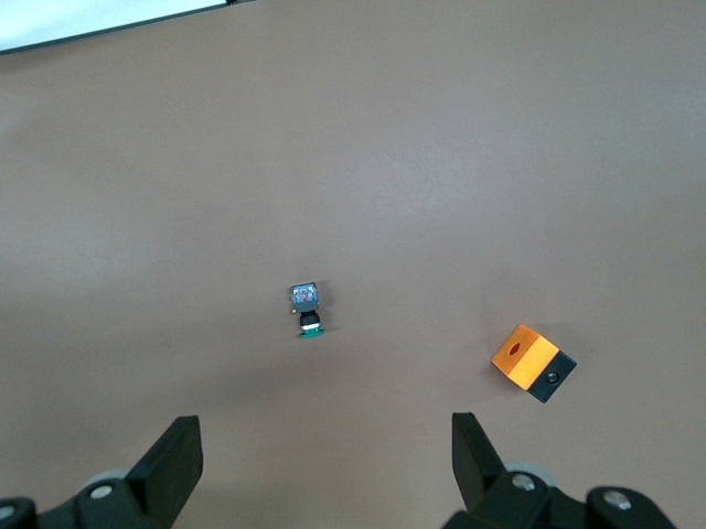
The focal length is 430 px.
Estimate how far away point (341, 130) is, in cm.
62.3
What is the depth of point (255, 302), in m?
0.65
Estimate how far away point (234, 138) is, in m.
0.63
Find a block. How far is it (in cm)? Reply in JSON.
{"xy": [531, 360], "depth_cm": 56.8}
